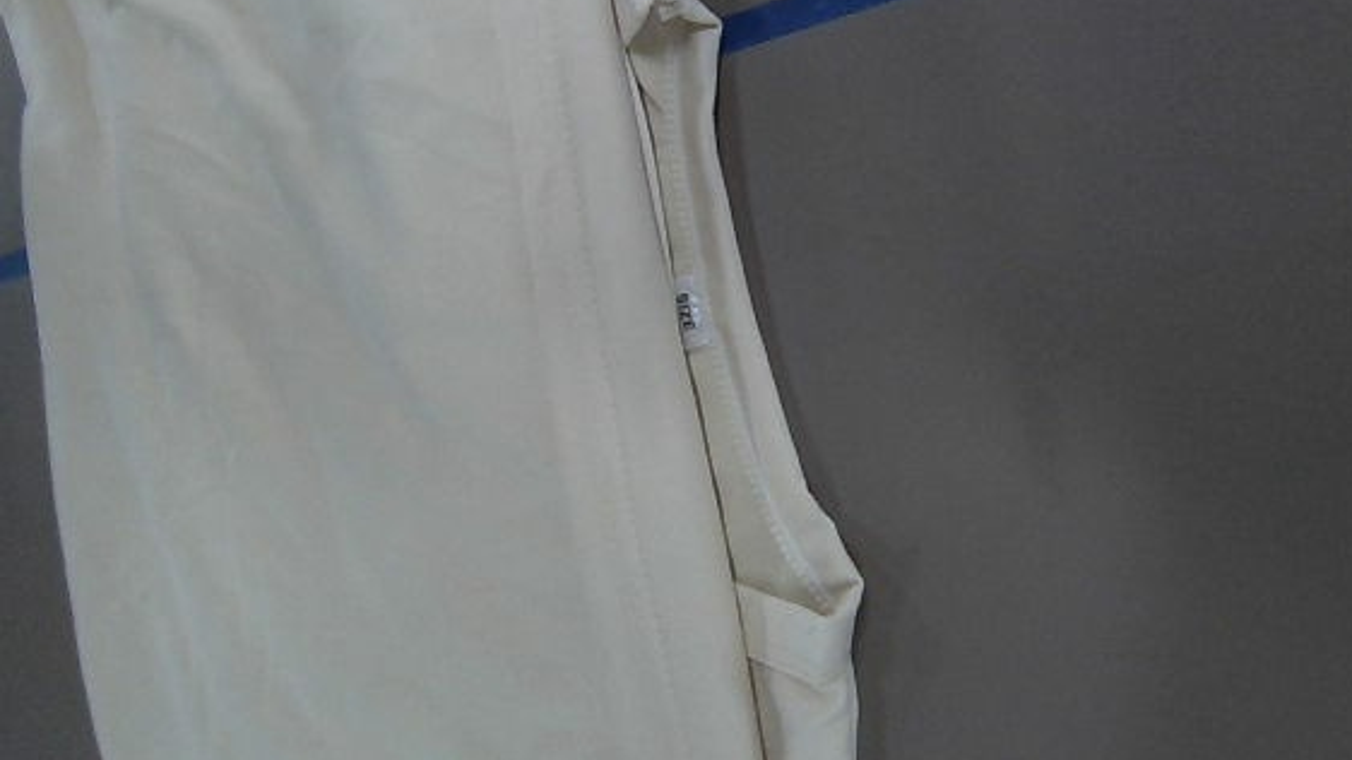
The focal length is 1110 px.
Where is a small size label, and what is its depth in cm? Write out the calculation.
Location: (691, 306)
Endpoints: (685, 277), (700, 345)
Span in the image = √((700 − 685)² + (345 − 277)²) = 70 px
Actual span ≈ 1.9 cm
Depth = focal length × actual span / span in the image = 1110 × 1.9 / 70 = 30.1 cm
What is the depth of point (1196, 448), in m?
0.247
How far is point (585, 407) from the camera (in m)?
0.308
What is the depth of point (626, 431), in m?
0.303
